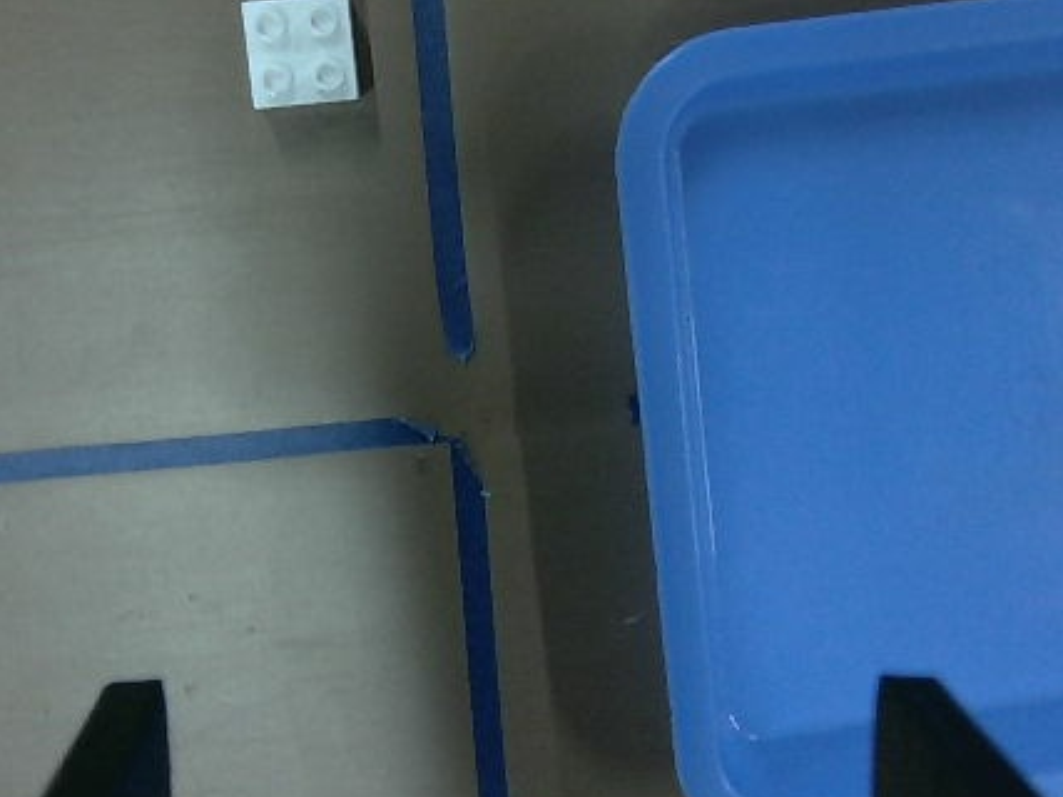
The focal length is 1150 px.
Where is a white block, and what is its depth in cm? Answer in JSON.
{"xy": [299, 36], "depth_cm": 34.2}
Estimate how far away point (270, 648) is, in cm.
37.7
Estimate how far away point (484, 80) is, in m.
0.35
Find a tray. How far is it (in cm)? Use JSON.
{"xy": [924, 232], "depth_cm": 35.9}
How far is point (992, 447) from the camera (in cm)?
37.1
